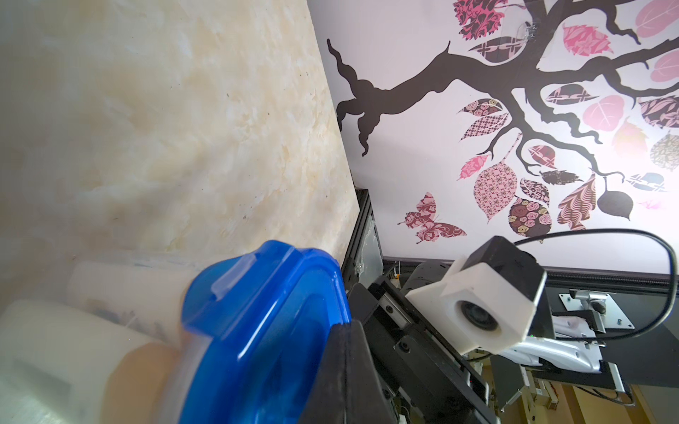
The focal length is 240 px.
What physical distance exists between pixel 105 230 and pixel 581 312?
1.879ft

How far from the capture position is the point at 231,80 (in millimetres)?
243

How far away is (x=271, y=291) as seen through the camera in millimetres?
73

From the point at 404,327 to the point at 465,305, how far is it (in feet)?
0.178

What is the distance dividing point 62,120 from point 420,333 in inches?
9.95

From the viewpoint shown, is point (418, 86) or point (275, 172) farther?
point (418, 86)

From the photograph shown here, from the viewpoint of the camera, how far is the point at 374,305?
174 mm

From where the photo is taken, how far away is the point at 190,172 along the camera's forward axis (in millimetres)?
199

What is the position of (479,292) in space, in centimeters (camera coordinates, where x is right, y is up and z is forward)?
(7.3, -4.4, 12.6)

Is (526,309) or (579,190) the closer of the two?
(526,309)

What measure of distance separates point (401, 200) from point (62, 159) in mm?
649

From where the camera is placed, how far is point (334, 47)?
0.506m

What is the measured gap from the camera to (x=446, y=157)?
0.578 m

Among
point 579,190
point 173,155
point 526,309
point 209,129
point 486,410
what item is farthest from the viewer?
point 579,190

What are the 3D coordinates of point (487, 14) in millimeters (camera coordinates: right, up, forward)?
(253, 307, 410)

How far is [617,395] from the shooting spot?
31.7 centimetres

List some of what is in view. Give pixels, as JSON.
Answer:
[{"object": "toiletry kit", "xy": [55, 341]}]

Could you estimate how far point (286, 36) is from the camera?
336mm
